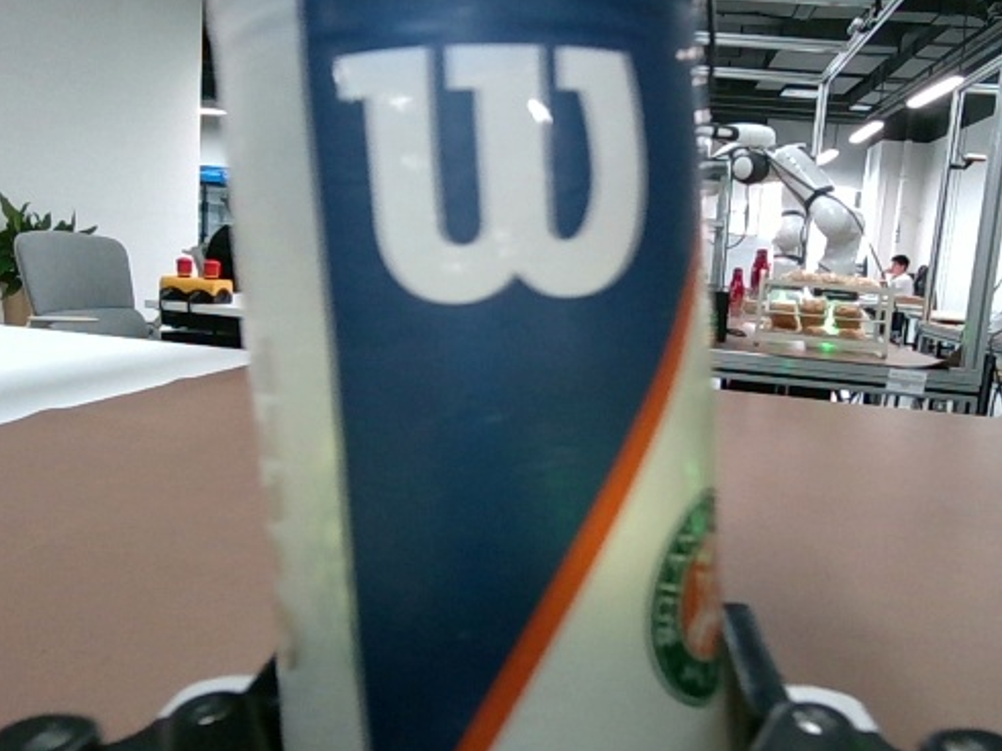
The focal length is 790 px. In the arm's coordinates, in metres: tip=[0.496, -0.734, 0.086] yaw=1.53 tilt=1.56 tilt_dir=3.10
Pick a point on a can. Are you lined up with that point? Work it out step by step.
Can: at (452, 58)
Going straight down, the gripper lands: below the picture
Offset right in the picture ≈ -0.011 m
Offset up in the picture ≈ -0.075 m (as if seen from straight overhead; perspective puts the point's pixel above the landing spot)
Picture right, in the arm's axes = (cos(yaw), sin(yaw)) = (cos(1.53), sin(1.53)) = (0.041, 0.999)
Picture up, in the arm's axes = (-sin(yaw), cos(yaw)) = (-0.999, 0.041)
Move = offset right · picture right + offset up · picture up = -0.011 · (0.041, 0.999) + (-0.075) · (-0.999, 0.041) = (0.074, -0.014) m
Target = tip + move = (0.496, -0.734) + (0.074, -0.014) = (0.570, -0.748) m
Distance to move = √(0.074² + (-0.014)²) = 0.075 m
Lined up (within 0.02 m)? 0.075 ≥ 0.02, so no
